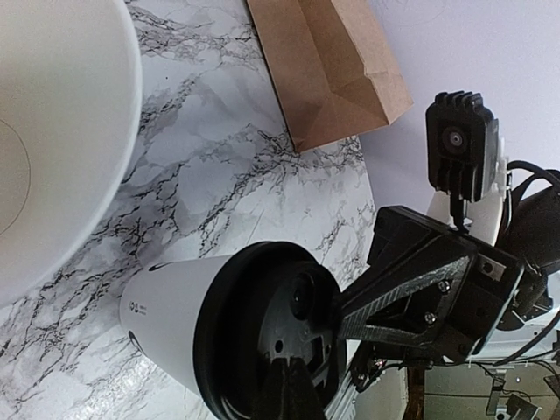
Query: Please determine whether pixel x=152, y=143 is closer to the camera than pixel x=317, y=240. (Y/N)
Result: Y
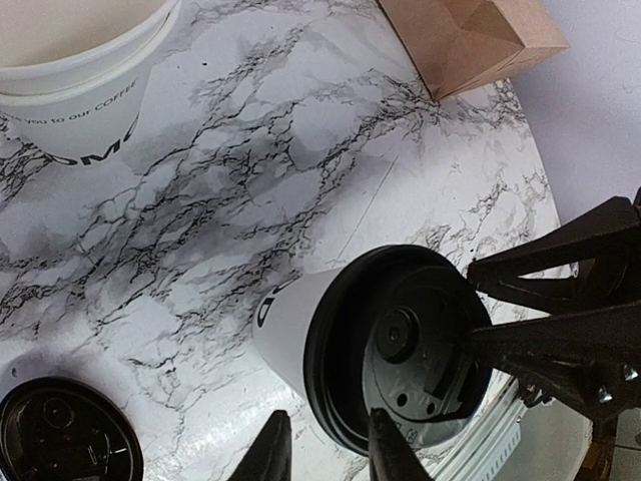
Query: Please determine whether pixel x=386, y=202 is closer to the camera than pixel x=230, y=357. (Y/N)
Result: N
